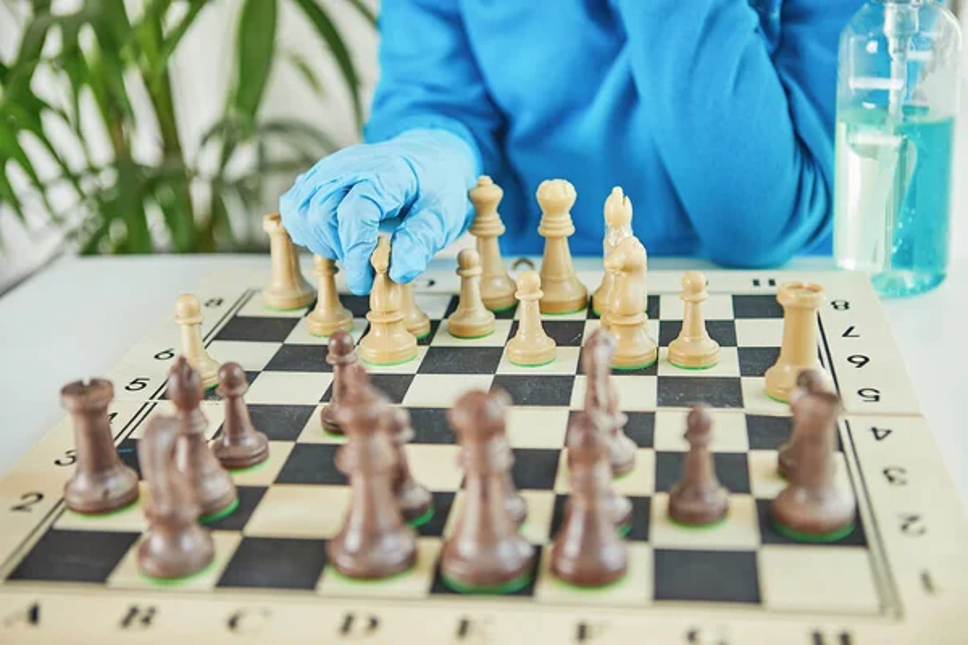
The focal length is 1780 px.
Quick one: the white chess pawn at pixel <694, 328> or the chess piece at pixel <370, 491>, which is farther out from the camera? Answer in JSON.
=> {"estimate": "white chess pawn"}
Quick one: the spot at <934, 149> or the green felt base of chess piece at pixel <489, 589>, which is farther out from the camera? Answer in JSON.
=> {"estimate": "spot at <934, 149>"}
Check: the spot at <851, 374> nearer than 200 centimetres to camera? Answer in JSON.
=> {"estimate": true}
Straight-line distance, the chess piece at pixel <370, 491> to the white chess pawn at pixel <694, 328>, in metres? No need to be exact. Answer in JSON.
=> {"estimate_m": 0.26}
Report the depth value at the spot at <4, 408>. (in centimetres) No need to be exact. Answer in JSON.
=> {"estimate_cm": 101}
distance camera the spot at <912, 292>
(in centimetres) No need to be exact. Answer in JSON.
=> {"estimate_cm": 112}
